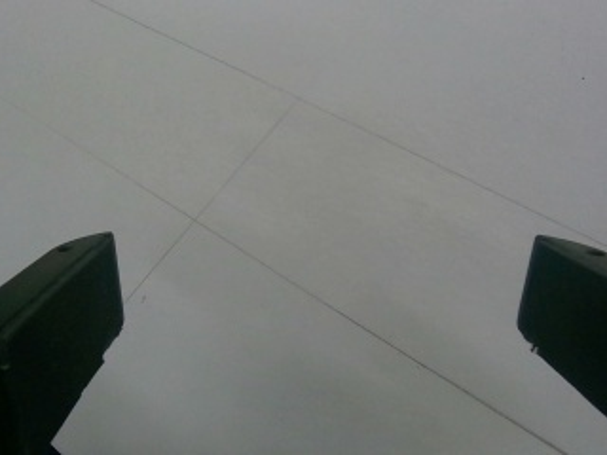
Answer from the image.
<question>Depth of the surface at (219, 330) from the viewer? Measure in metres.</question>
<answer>Roughly 0.179 metres.</answer>
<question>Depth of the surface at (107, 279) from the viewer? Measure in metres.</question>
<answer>Roughly 0.082 metres.</answer>
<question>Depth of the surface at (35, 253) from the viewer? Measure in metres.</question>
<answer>Roughly 0.193 metres.</answer>
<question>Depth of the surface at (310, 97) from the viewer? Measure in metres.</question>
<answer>Roughly 0.235 metres.</answer>
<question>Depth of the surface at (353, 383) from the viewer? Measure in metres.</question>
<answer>Roughly 0.170 metres.</answer>
